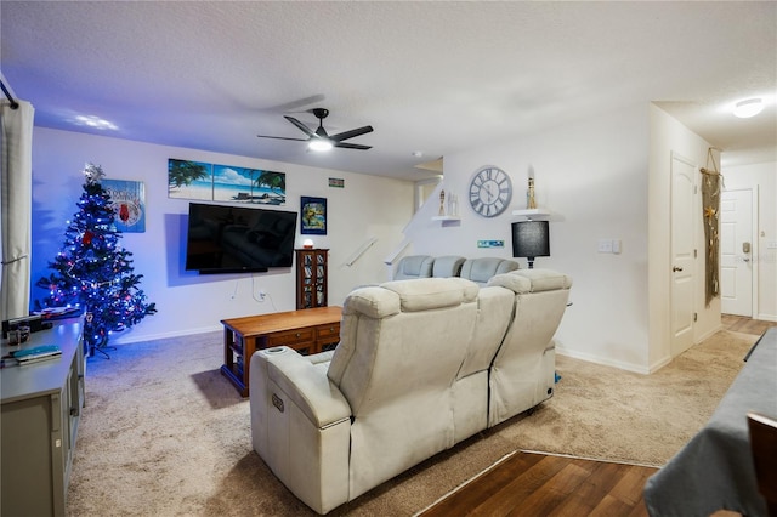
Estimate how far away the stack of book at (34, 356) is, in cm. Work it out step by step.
Opposite edges: (12, 359), (61, 349)
True span ≈ 24.1 cm
Span in pixels = √((61 - 12)² + (359 - 349)²) = 50 px
Focal length ≈ 360 px
Depth = focal length · true span / span in pixels = 360 · 24.1 / 50 = 173.5 cm
